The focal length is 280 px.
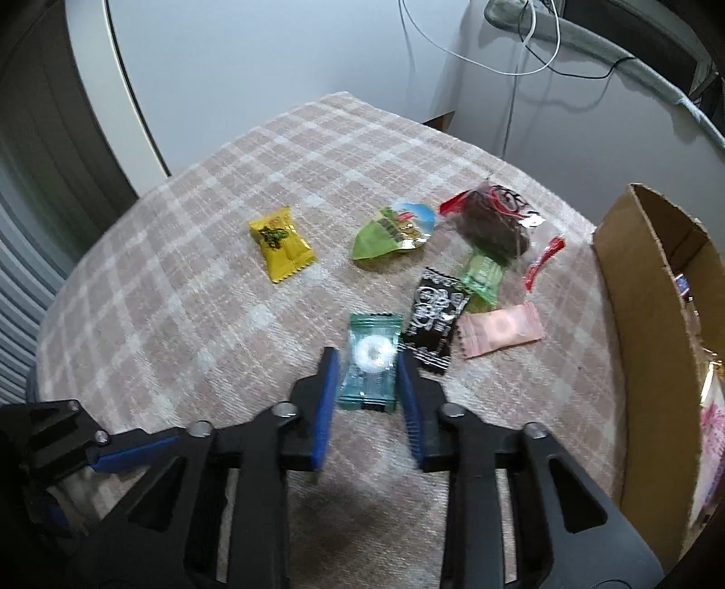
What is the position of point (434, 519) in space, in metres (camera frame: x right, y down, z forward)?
(0.030, 0.099, 0.085)

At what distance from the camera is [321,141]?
0.759 ft

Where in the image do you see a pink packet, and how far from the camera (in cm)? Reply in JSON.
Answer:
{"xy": [501, 331], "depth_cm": 12.7}

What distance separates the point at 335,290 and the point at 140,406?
0.437 feet

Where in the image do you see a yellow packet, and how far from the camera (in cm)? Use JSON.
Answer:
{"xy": [281, 243], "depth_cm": 15.5}

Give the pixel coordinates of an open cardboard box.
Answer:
(644, 317)

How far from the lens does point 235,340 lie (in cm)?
13.1

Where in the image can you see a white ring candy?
(370,363)

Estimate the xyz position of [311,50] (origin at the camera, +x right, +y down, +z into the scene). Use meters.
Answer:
(-0.065, -0.290, 0.247)

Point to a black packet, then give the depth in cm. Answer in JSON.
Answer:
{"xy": [433, 317], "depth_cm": 12.8}

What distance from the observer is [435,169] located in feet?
0.67

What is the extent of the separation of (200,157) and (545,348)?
1.113 feet

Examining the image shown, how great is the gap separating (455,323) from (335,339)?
0.191ft

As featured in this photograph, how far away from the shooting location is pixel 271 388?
118mm

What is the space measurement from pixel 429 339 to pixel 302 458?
80 mm

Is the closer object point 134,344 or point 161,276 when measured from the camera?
point 134,344

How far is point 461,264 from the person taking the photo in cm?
15.4

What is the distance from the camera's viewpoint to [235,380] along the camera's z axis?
11.9 cm

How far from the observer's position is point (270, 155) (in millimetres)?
223

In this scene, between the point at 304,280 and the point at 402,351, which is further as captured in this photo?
the point at 304,280

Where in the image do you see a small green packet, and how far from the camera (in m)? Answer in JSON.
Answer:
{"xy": [483, 277], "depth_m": 0.143}

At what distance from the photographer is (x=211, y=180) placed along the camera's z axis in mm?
209

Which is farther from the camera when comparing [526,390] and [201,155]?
[201,155]
